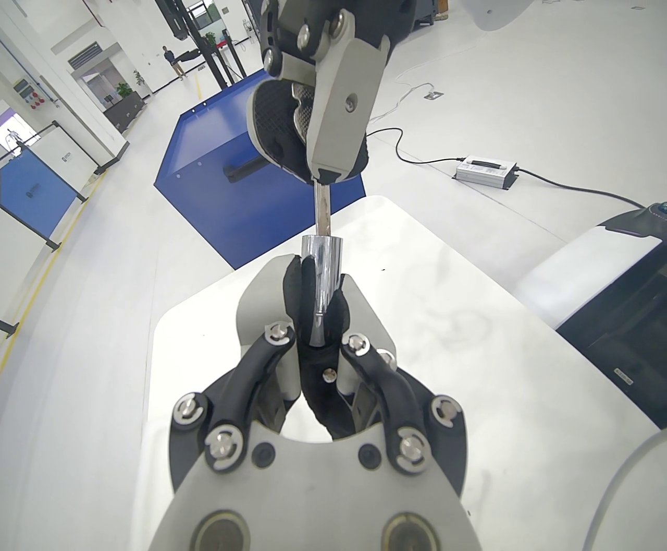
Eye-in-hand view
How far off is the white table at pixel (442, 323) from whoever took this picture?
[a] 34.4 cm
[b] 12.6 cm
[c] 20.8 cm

[a]

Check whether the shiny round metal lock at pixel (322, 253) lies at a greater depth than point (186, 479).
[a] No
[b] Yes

[b]

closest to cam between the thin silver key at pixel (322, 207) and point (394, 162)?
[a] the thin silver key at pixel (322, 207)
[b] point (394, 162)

[a]

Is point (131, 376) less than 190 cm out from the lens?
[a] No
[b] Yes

[b]

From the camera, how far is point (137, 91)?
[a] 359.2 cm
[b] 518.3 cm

[b]

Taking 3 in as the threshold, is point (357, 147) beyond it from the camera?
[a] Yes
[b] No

[a]

